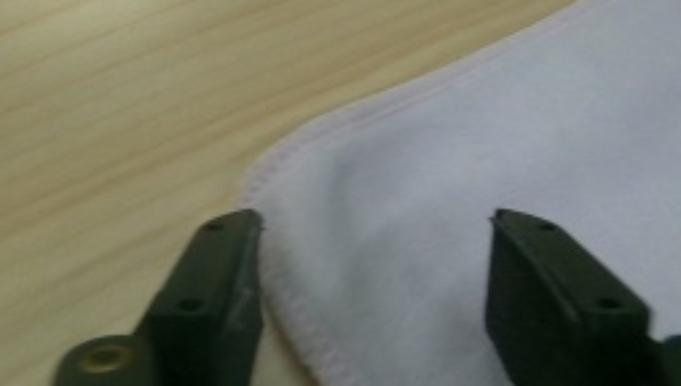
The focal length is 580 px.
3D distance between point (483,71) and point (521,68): 0.4 in.
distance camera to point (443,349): 3.8 in.
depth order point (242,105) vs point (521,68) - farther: Point (521,68).
